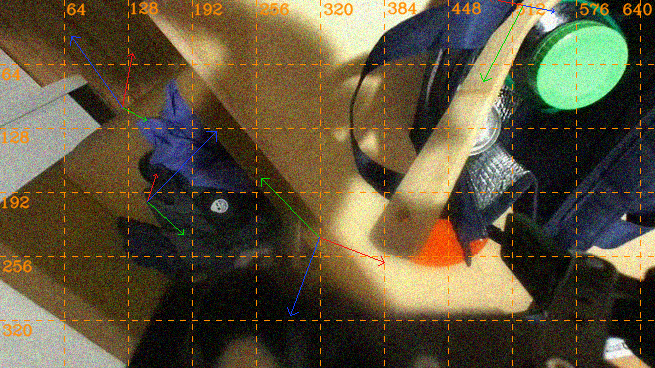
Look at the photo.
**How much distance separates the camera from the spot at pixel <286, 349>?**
102 mm

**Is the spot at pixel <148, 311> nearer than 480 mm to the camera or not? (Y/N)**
N

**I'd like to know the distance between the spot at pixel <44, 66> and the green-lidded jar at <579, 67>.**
1587 mm

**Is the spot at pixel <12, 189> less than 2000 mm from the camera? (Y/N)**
Y

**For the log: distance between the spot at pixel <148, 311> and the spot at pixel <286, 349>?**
1029 mm

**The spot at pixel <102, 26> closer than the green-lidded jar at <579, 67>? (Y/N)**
N

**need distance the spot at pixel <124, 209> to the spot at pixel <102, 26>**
656 mm

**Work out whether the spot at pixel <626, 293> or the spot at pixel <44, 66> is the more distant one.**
The spot at pixel <44, 66>

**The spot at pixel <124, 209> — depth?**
992 mm

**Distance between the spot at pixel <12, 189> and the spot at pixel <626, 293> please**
1201 mm

